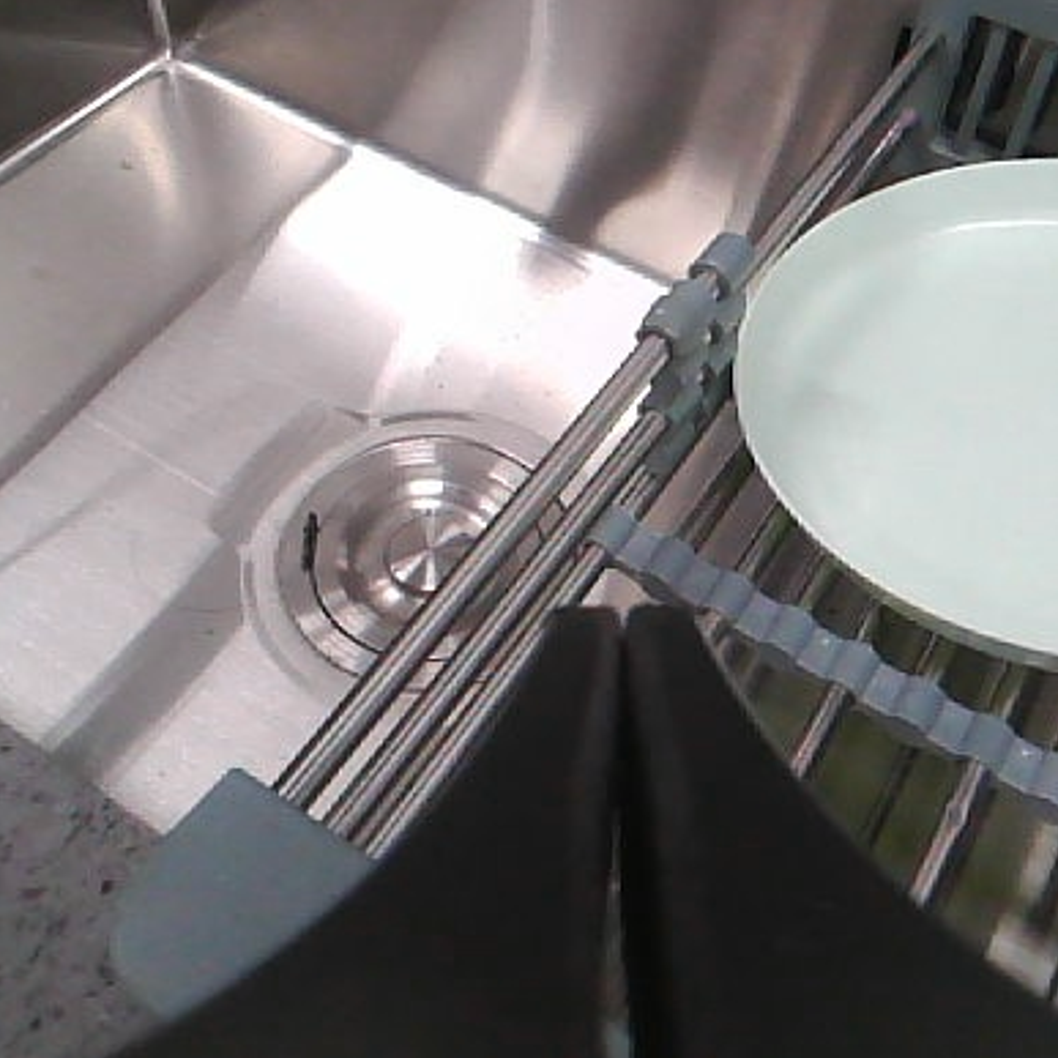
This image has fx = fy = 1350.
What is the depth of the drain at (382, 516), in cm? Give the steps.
Actual span ≈ 10.5 cm
Edges: (290, 626), (465, 419)
Apparent span = √((465 − 290)² + (626 − 419)²) = 271 px
Depth = focal length × actual span / apparent span = 1350 × 10.5 / 271 = 52.3 cm
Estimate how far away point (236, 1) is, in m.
0.621
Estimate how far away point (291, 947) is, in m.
0.068
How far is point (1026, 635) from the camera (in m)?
0.295
